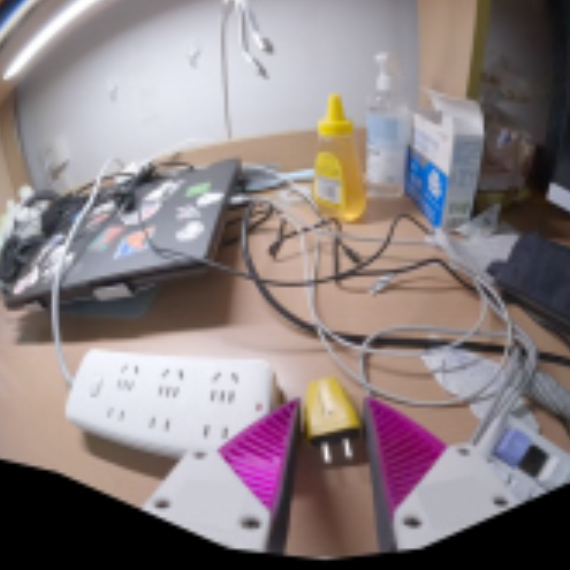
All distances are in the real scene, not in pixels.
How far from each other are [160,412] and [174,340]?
0.09 meters

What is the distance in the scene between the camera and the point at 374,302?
0.26 metres

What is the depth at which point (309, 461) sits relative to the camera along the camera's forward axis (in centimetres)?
16.7

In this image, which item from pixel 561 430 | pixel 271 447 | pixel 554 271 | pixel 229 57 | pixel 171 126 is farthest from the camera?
pixel 171 126

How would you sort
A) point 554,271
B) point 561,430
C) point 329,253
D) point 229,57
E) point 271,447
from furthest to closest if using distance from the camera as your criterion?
point 229,57
point 329,253
point 554,271
point 561,430
point 271,447

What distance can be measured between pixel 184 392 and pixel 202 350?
6.4 centimetres

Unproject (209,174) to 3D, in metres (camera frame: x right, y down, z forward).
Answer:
(-0.107, -0.149, 0.384)

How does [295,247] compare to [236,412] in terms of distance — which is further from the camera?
[295,247]

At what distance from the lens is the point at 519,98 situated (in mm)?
241

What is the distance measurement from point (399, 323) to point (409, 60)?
1.786 ft

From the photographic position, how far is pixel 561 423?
0.13m

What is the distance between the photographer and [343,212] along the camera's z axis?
1.132 ft

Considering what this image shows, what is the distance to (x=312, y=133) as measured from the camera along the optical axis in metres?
0.42

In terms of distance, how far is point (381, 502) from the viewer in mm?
76

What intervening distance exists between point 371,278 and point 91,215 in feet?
1.33

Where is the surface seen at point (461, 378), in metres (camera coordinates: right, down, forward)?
(0.127, 0.069, 0.186)

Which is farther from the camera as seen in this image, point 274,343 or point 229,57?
point 229,57

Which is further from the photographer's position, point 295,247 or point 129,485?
point 295,247

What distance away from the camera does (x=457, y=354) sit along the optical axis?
20.1 centimetres

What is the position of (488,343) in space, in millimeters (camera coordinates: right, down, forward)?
(159, 47, 197)

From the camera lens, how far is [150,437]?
162 mm

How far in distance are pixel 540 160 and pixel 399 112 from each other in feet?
1.12

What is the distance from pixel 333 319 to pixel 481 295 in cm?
13.3
